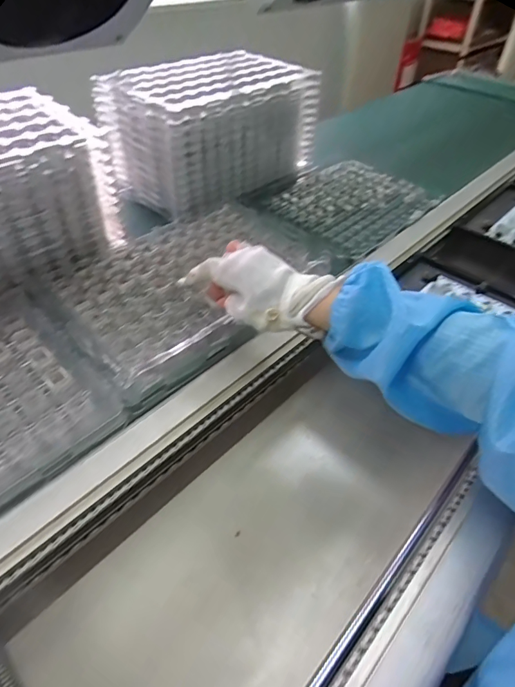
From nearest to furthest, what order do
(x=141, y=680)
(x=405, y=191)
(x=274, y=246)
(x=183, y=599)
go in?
(x=141, y=680), (x=183, y=599), (x=274, y=246), (x=405, y=191)

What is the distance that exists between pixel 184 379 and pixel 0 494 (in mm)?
205

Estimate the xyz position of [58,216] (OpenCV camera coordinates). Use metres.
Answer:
(-0.258, -0.164, 0.546)

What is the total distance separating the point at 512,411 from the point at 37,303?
498mm

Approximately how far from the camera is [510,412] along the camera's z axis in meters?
0.321

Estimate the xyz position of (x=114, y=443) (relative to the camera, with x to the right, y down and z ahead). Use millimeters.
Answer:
(-145, 100, 425)

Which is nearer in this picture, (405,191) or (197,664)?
(197,664)

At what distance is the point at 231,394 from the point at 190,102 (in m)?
0.410

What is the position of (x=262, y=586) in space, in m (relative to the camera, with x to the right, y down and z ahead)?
(0.005, 0.253, 0.438)

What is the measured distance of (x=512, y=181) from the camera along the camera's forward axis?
36.65 inches

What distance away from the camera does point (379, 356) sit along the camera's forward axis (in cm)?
37.0

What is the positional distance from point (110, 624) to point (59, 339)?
28.9 cm

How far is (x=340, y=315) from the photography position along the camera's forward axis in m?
0.385

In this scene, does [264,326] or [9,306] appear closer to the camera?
[264,326]

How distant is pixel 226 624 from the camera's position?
0.411 metres

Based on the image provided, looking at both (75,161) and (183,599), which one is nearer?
(183,599)

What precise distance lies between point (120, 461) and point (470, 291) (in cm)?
53.8

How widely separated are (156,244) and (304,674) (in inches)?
20.29

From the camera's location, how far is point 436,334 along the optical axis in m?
0.369

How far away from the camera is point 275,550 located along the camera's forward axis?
0.469 m

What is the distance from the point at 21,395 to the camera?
41.7 centimetres

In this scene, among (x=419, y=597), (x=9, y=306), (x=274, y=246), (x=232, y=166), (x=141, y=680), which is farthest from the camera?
(x=232, y=166)

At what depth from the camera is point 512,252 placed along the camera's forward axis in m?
0.747
